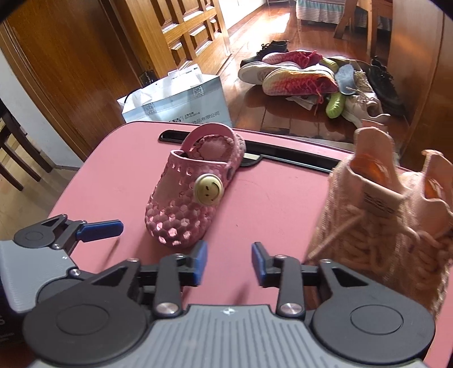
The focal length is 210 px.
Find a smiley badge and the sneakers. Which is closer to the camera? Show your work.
Smiley badge: at (208, 188), depth ≈ 17.5 cm
Sneakers: at (379, 215), depth ≈ 10.7 cm
Depths: 10.7 < 17.5
Closer to the camera: sneakers
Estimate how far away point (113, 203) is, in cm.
25.4
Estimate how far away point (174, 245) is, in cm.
17.8
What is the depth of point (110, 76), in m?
0.425
